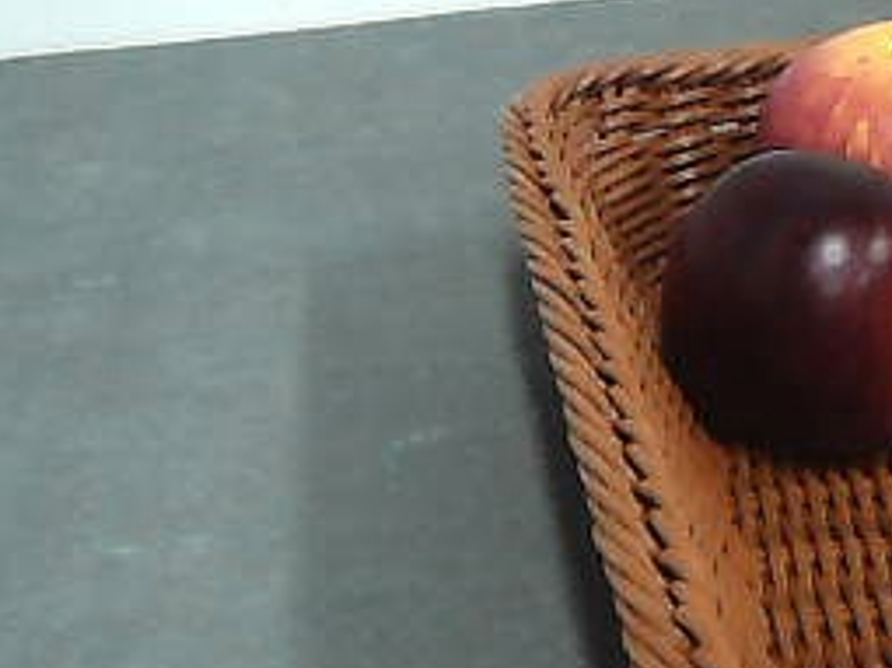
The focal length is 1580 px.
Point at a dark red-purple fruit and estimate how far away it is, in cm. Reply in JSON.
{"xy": [809, 295], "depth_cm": 32.6}
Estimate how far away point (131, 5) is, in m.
0.70
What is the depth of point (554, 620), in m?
0.34
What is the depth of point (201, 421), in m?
0.42
